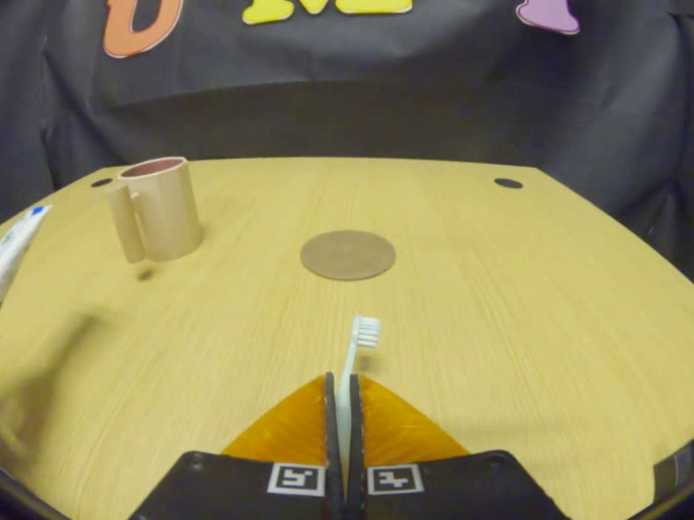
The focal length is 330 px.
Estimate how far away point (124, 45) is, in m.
0.56
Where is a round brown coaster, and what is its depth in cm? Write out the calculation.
Location: (348, 255)
Endpoints: (300, 255), (396, 255)
Size in the image = 396 - 300 = 96 px
Physical size ≈ 10.0 cm
Distance from the camera = focal length * physical size / size in the image = 330 * 10.0 / 96 = 34.4 cm
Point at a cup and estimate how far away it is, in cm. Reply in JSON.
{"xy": [161, 207], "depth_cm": 29.9}
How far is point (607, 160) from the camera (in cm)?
62.4
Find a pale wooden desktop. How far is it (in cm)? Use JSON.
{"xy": [557, 299], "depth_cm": 26.6}
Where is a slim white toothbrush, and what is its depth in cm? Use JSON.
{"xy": [362, 336], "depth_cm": 18.4}
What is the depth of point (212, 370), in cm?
19.4
